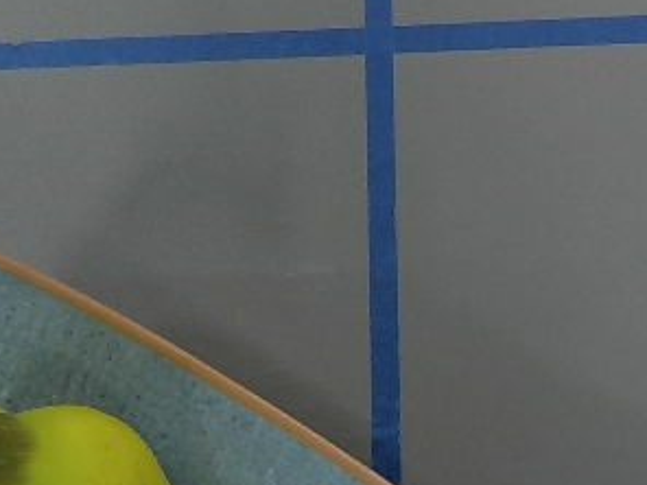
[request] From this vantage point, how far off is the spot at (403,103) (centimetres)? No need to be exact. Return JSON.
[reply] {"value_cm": 36}
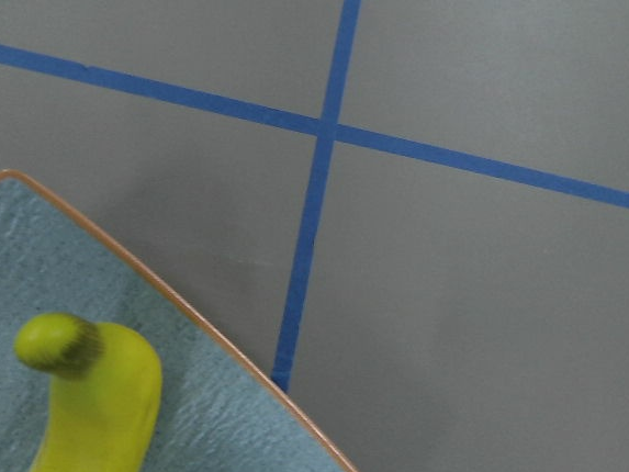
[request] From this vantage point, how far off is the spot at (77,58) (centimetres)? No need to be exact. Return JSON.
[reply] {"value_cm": 28}
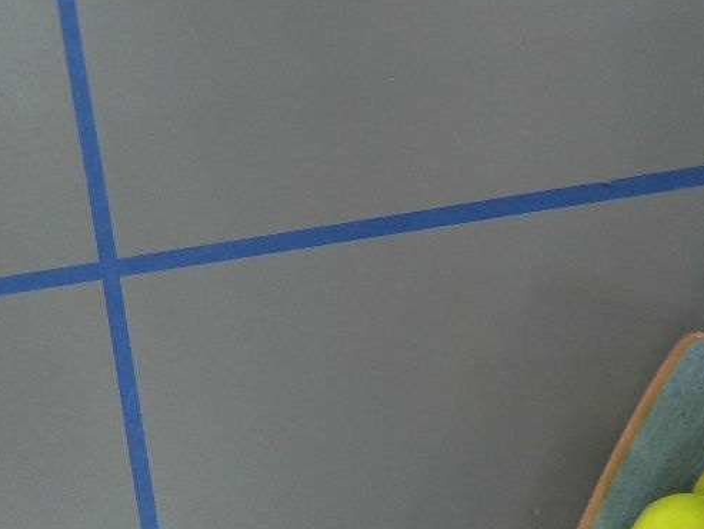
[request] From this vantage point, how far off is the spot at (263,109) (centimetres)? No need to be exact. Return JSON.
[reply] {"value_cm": 36}
